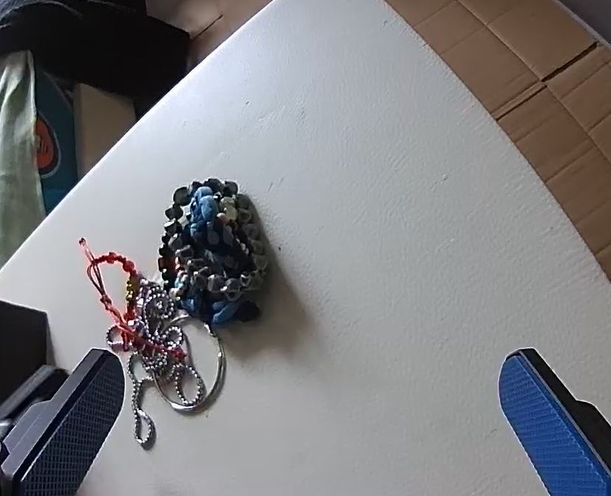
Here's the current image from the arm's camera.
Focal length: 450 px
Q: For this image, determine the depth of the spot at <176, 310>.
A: roughly 23.9 centimeters
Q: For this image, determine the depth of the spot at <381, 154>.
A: roughly 19.5 centimeters
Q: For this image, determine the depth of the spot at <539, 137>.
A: roughly 57.5 centimeters
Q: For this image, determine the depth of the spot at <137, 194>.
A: roughly 28.4 centimeters
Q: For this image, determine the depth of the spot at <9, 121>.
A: roughly 55.6 centimeters
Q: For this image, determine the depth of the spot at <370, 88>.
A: roughly 20.6 centimeters
